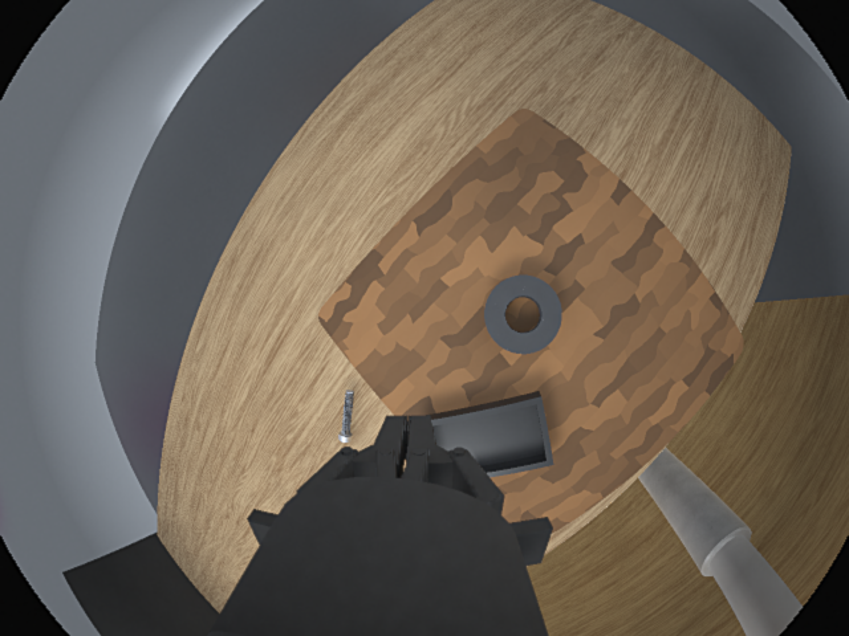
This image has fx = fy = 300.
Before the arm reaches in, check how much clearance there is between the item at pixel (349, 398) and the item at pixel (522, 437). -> 76 mm.
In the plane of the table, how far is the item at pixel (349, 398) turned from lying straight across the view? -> 80°.
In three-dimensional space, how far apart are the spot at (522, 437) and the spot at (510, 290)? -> 137 mm.
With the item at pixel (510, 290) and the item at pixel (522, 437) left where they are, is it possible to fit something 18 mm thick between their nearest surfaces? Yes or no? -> Yes.
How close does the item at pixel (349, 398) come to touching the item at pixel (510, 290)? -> 153 mm.
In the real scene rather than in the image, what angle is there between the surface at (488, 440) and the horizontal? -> 0°.
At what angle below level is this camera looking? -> 74°.
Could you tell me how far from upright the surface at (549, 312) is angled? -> 90°.
